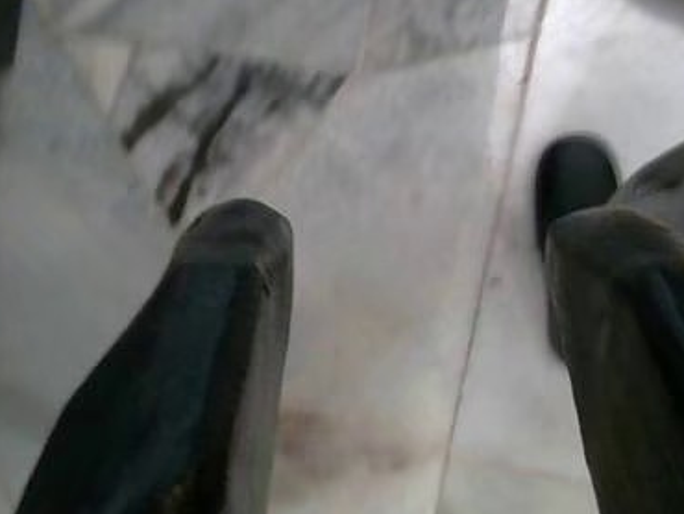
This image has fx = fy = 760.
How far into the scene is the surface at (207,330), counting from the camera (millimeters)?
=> 68
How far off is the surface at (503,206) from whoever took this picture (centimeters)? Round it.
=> 63
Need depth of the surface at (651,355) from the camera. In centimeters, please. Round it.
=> 7
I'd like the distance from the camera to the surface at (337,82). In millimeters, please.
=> 632
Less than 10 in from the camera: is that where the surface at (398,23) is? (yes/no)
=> No.
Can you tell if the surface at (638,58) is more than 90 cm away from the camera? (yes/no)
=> No.
